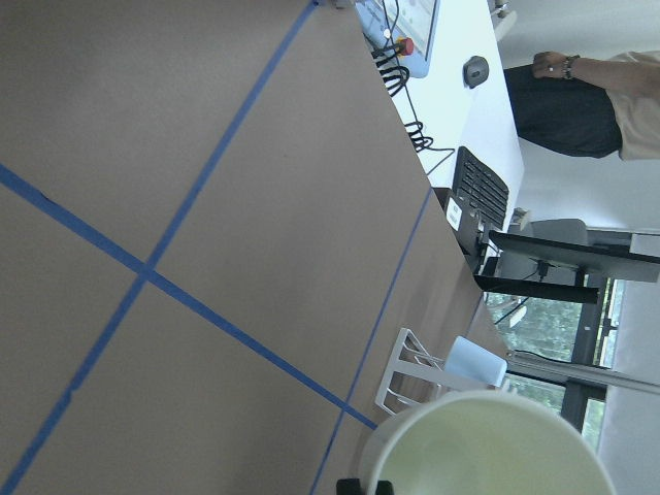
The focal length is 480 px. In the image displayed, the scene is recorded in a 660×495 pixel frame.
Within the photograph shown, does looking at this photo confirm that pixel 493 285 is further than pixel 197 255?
Yes

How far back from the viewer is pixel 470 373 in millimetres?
738

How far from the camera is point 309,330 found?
1.927ft

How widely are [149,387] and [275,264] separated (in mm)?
180

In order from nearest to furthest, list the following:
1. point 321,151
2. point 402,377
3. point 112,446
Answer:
point 112,446, point 321,151, point 402,377

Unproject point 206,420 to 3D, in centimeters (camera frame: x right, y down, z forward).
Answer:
(-12.0, 16.5, 46.4)

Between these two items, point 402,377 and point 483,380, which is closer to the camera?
point 483,380

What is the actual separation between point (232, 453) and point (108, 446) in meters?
0.151

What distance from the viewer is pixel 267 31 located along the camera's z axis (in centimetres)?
47.3

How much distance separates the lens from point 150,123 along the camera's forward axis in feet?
1.245

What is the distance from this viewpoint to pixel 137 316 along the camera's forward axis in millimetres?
389

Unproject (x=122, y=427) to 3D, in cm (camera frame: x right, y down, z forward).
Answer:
(-16.9, 14.4, 38.8)

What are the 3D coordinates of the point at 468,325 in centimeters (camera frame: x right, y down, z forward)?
(31.3, 17.1, 108.8)

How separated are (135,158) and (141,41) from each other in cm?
8.9

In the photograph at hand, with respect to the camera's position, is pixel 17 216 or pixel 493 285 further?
pixel 493 285

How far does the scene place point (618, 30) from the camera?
216.8cm

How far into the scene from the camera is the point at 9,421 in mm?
317

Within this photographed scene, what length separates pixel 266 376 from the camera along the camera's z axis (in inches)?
20.85

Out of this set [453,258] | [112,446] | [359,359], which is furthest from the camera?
[453,258]

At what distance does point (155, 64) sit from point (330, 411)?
0.473 metres

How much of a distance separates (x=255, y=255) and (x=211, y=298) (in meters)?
0.068

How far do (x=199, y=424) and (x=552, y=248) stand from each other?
0.790 m

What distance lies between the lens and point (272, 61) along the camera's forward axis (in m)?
0.484
